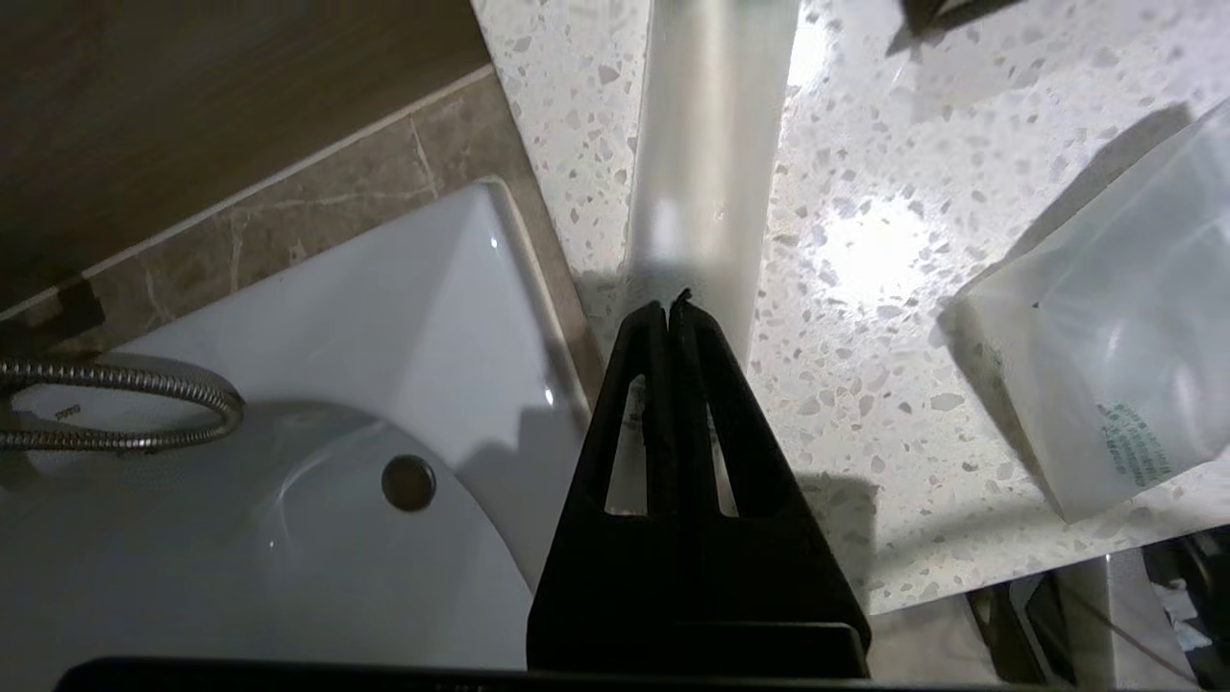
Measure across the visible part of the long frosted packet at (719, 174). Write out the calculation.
Real span ≈ 3.2 cm
Endpoints: (636, 162), (770, 182)
Apparent span = √((770 − 636)² + (182 − 162)²) = 135 px
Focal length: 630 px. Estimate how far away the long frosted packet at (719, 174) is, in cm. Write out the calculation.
Depth = focal length × real span ÷ apparent span = 630 × 3.2 ÷ 135 = 14.9 cm
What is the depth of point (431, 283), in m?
0.453
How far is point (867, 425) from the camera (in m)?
0.153
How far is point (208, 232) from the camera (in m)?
0.503
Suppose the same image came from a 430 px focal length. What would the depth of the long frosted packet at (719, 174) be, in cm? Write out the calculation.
Depth = focal length × real span ÷ apparent span = 430 × 3.2 ÷ 135 = 10.2 cm
